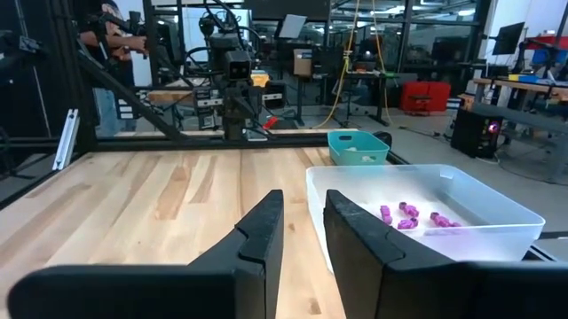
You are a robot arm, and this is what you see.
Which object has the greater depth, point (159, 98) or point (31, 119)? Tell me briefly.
That would be point (31, 119).
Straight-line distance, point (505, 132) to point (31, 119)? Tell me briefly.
Around 16.5 ft, point to point.
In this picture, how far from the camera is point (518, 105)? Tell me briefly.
Close to 11.0 ft.
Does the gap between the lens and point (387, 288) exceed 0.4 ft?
no
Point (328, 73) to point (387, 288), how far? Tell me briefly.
Somewhere around 13.5 ft.
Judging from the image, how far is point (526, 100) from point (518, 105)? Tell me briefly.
0.3 ft
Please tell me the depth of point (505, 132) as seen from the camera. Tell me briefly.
Roughly 11.0 ft from the viewpoint.
